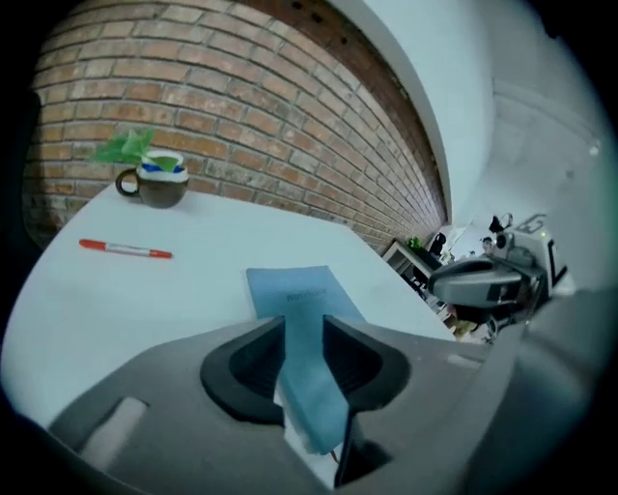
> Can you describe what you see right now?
My gripper is over a white table holding a blue notebook, a red pen and a dark mug with green leaves, with a brick wall behind and another robotic-looking device off to the right.
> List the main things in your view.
Mug, green leaves, pen, blue notebook, white table, brick wall
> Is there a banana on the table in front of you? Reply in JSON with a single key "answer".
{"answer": "no"}
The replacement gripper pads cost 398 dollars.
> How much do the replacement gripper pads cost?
They cost 398 dollars.
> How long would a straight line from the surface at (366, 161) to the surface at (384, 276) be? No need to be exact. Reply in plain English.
It comes to 52 cm.
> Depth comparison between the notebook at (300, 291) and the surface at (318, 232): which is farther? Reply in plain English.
The surface at (318, 232) sits farther back.
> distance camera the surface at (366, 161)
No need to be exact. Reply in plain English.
About 60 cm.
